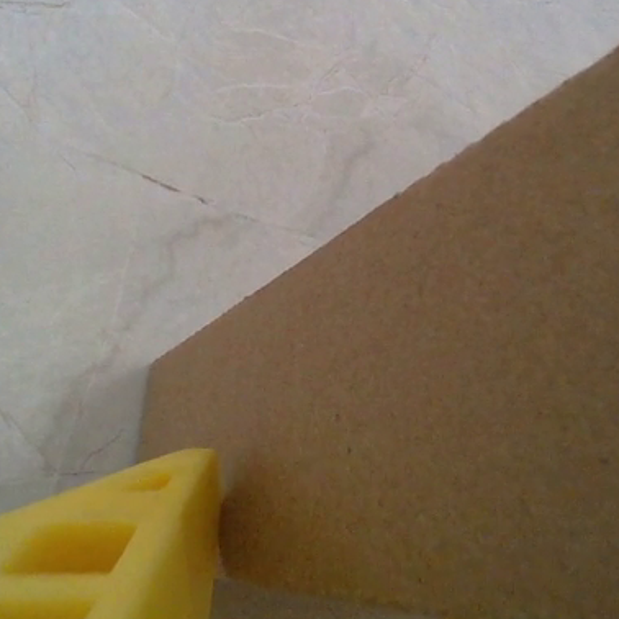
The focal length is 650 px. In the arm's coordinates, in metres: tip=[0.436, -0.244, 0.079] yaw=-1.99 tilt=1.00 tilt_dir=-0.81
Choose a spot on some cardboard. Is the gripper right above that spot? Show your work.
Cardboard: pixel (546, 400)
Going straight down, the gripper lands at: (184, 501)
Error right in the image ≈ -0.011 m (measured parallel to the ground, though from here the point appears right of the landing spot)
Error up in the image ≈ 0.002 m
Image right, in the arm's axes = (cos(yaw), sin(yaw)) = (cos(-1.99), sin(-1.99)) = (-0.407, -0.913)
Image up, in the arm's axes = (-sin(yaw), cos(yaw)) = (0.913, -0.407)
Move = error right × image right + error up × image up = -0.011 × (-0.407, -0.913) + 0.002 × (0.913, -0.407) = (0.006, 0.009) m
Target = tip + move = (0.436, -0.244) + (0.006, 0.009) = (0.442, -0.235) m
Length of the move = √(0.006² + 0.009²) = 0.011 m
Lined up (within 0.02 m)? 0.011 < 0.02, so yes
